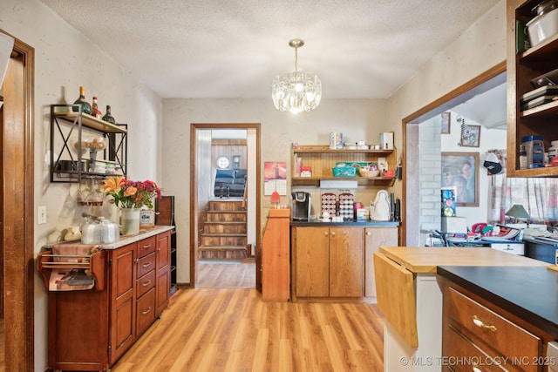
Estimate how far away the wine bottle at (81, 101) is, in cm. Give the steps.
Edge pixels: (82, 86), (82, 112)
Real size ~ 19.1 cm
Apparent size = 112 - 86 = 26 px
Focal length ~ 290 px
Distance from the camera = focal length * real size / apparent size = 290 * 19.1 / 26 = 213.0 cm
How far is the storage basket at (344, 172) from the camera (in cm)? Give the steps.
Edge pixels: (332, 172), (356, 172)
Real size ~ 30.1 cm
Apparent size = 356 - 332 = 24 px
Distance from the camera = focal length * real size / apparent size = 290 * 30.1 / 24 = 363.7 cm
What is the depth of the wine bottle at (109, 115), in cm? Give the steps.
Edge pixels: (109, 105), (109, 123)
Real size ~ 15.2 cm
Apparent size = 123 - 105 = 18 px
Distance from the camera = focal length * real size / apparent size = 290 * 15.2 / 18 = 244.9 cm
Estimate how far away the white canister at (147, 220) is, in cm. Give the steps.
Edge pixels: (147, 209), (147, 228)
Real size ~ 19.5 cm
Apparent size = 228 - 209 = 19 px
Distance from the camera = focal length * real size / apparent size = 290 * 19.5 / 19 = 297.6 cm
